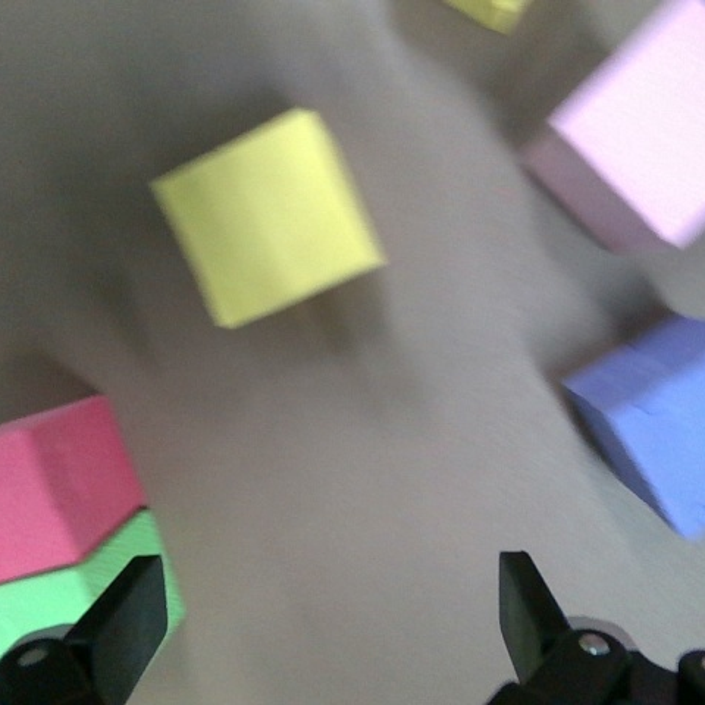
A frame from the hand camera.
### If the image gets a direction arrow showing which way the cube located at (685, 118) must move to reach the gripper, does it point left or right?
Left.

### Once the picture is given a quarter turn to the left, is the cube located at (685, 118) positioned lower or higher than the deep pink-red block located at (22, 498)?
Higher.

### For the deep pink-red block located at (22, 498) to switch to the other side of the gripper, must it move left or right in the camera's view?
Right.

